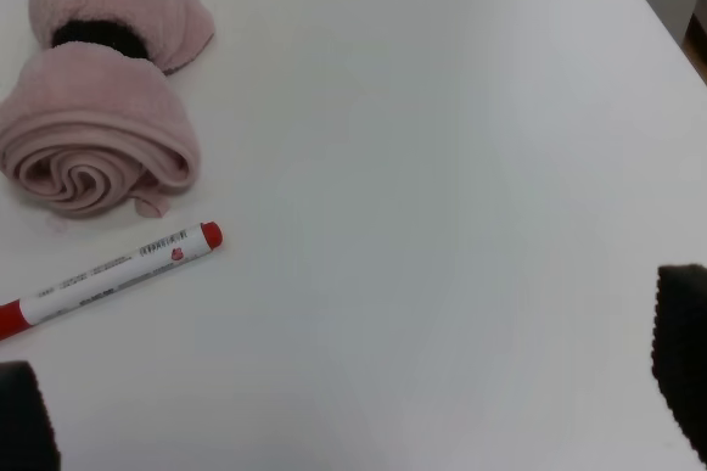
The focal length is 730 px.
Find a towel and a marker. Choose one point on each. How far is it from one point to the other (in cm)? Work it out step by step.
Towel: pixel (99, 119), depth ~ 37.9 cm
Marker: pixel (111, 270), depth ~ 39.2 cm
Difference in the image plane ~ 7.9 cm
Depth difference = 39.2 - 37.9 = 1.3 cm
Straight-line distance = sqrt(difference in the image plane**2 + depth difference**2) = sqrt(7.9**2 + 1.3**2) = 8.0 cm
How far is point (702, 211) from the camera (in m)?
0.394
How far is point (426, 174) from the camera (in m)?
0.427
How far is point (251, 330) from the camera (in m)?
0.377
